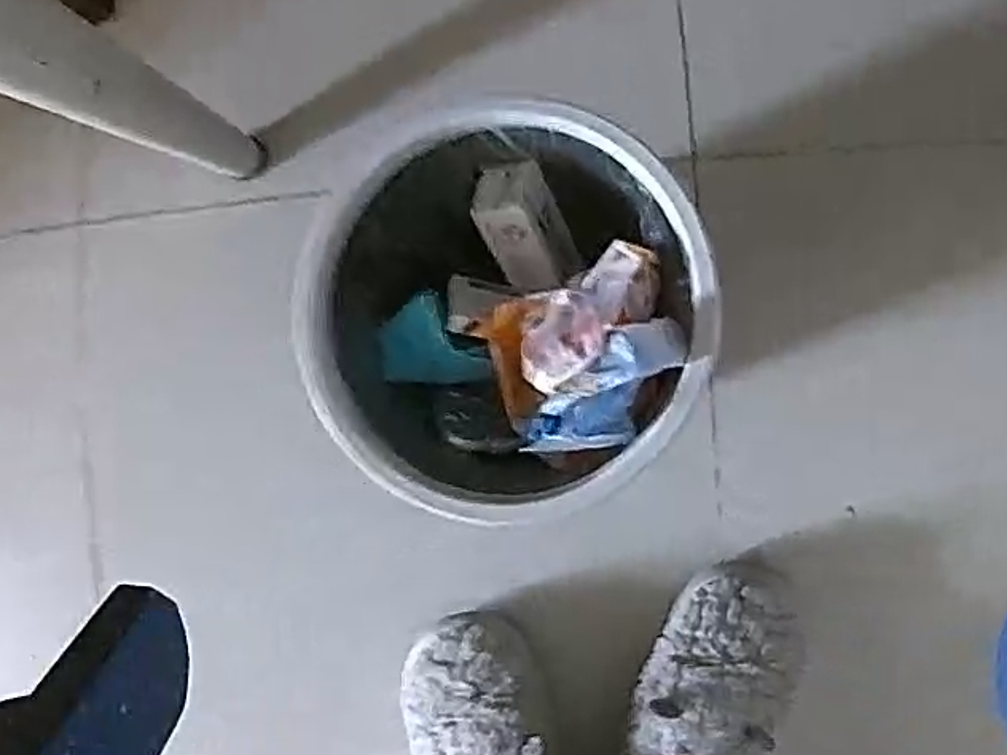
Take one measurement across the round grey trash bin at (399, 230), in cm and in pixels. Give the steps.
Actual span ~ 20.6 cm
Opposite edges: (360, 177), (661, 452)
Span in the image = sqrt((661 - 360)**2 + (452 - 177)**2) = 408 px
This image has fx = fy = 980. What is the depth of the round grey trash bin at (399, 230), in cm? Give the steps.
Depth = focal length * actual span / span in the image = 980 * 20.6 / 408 = 49.5 cm
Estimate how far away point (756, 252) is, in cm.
72.9
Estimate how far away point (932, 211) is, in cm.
72.0
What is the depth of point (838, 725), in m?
0.700
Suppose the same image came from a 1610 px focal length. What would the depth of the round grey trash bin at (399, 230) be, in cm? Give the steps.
Depth = focal length * actual span / span in the image = 1610 * 20.6 / 408 = 81.3 cm
